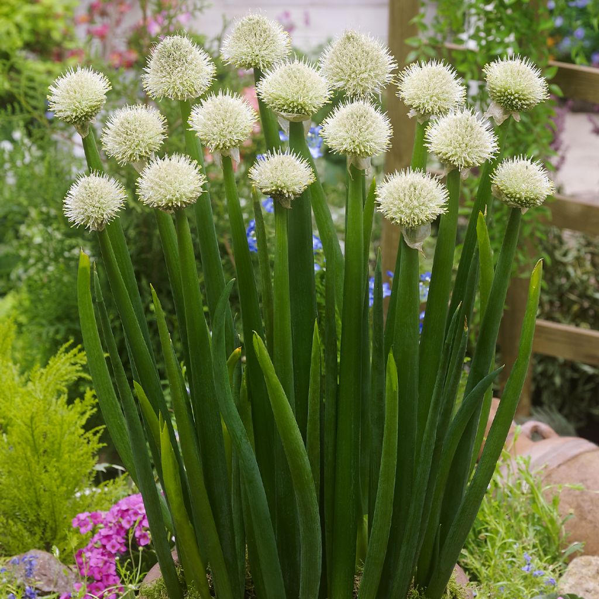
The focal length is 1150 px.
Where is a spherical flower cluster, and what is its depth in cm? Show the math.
Position in the image: (357, 64)
Edges: (322, 53), (392, 75)
Span in the image = √((392 − 322)² + (75 − 53)²) = 73 px
Actual span ≈ 5.7 cm
Distance from the camera = focal length × actual span ÷ span in the image = 1150 × 5.7 ÷ 73 = 89.8 cm
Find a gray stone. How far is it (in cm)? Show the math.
Position in the image: (44, 572)
Edges: (8, 563), (76, 581)
Span in the image = √((76 − 8)² + (581 − 563)²) = 70 px
Actual span ≈ 8.1 cm
Distance from the camera = focal length × actual span ÷ span in the image = 1150 × 8.1 ÷ 70 = 133.1 cm
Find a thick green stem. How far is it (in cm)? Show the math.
Position in the image: (204, 389)
Edges: (180, 209), (228, 562)
Span in the image = √((228 − 180)² + (562 − 209)²) = 356 px
Actual span ≈ 29.2 cm
Distance from the camera = focal length × actual span ÷ span in the image = 1150 × 29.2 ÷ 356 = 94.3 cm
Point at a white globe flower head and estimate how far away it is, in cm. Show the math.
Position in the image: (412, 203)
Edges: (400, 172), (421, 250)
Span in the image = √((421 − 400)² + (250 − 172)²) = 81 px
Actual span ≈ 5.8 cm
Distance from the camera = focal length × actual span ÷ span in the image = 1150 × 5.8 ÷ 81 = 82.3 cm
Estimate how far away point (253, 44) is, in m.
0.89
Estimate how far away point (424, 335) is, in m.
0.94
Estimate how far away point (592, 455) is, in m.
1.62
